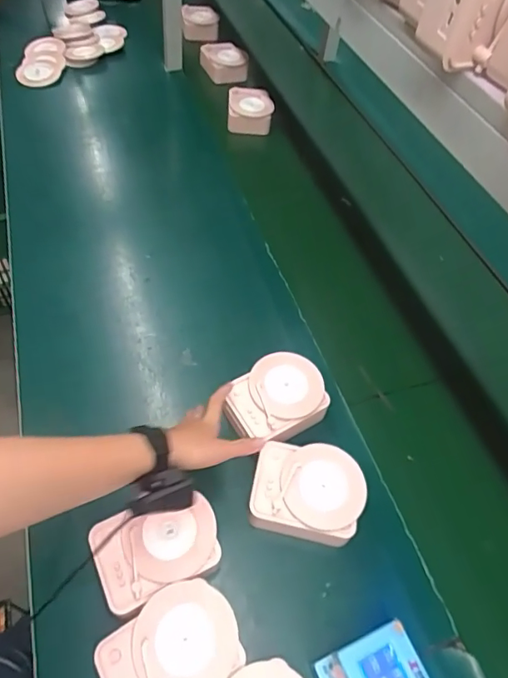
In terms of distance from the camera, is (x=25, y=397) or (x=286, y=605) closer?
(x=286, y=605)

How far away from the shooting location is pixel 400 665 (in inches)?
19.55

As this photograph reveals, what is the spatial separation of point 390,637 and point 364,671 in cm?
4.3

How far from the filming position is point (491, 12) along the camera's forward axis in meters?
0.348

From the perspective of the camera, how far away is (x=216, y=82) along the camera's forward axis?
1.257 m

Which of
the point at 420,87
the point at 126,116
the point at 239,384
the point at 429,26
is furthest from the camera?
the point at 126,116

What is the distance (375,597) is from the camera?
56.8 cm

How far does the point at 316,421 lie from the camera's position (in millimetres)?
691

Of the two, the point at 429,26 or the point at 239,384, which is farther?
the point at 239,384

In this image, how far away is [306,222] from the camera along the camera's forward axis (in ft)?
3.504

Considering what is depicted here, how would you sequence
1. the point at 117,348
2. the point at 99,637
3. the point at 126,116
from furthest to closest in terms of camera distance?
the point at 126,116 > the point at 117,348 > the point at 99,637

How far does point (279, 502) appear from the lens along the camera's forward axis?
572 millimetres

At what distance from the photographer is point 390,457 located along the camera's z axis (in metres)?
0.695

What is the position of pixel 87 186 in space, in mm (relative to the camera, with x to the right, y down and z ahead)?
(-338, -308, 970)

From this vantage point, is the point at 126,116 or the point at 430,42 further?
the point at 126,116

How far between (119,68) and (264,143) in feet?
1.541

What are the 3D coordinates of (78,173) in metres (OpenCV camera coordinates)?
(-0.364, -0.344, 0.994)

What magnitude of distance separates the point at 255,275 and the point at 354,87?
90.4 cm

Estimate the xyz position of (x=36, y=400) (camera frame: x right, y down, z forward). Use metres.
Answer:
(-0.382, 0.106, 0.852)

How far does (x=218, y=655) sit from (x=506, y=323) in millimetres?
722

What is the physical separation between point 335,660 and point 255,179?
95.6 centimetres

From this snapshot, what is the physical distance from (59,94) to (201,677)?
4.056 feet

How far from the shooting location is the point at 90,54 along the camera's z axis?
48.91 inches
